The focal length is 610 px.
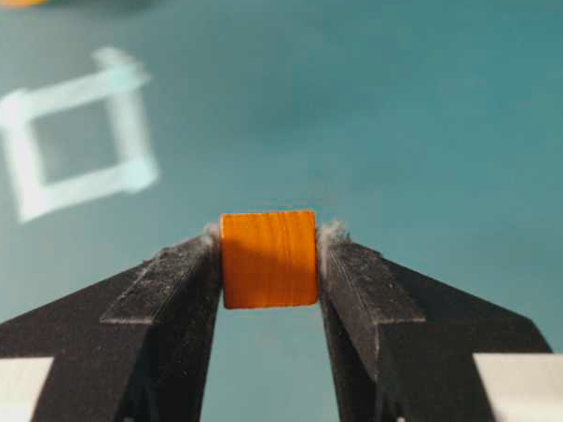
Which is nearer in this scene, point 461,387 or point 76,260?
point 461,387

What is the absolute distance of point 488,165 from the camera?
0.30 m

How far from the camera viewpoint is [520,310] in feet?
0.96

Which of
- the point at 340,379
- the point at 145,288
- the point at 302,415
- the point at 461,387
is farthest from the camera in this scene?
the point at 302,415

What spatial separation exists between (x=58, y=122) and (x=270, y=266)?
20.5 cm

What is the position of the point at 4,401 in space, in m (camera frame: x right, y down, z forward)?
(-0.036, 0.024, 0.077)

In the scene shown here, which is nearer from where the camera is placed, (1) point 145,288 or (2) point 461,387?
(2) point 461,387

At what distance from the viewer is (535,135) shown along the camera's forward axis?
29.8 centimetres

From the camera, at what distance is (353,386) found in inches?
4.73

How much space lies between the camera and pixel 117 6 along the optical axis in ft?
1.00

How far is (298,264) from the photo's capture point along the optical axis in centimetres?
13.8

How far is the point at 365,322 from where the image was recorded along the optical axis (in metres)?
0.10

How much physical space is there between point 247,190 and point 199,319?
0.587 ft

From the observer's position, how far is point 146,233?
298 millimetres

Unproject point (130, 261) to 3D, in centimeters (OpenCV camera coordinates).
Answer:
(-7.5, 2.5, 29.7)

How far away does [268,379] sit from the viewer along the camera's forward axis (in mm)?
292

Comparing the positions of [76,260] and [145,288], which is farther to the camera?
[76,260]

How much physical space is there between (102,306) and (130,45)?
0.23m

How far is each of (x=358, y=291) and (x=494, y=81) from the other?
0.23 meters

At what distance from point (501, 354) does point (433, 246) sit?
22.0cm

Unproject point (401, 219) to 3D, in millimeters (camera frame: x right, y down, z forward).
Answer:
(58, 4, 297)

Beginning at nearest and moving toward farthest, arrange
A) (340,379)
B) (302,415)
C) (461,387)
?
(461,387) < (340,379) < (302,415)

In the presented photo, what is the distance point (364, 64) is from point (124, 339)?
245 millimetres
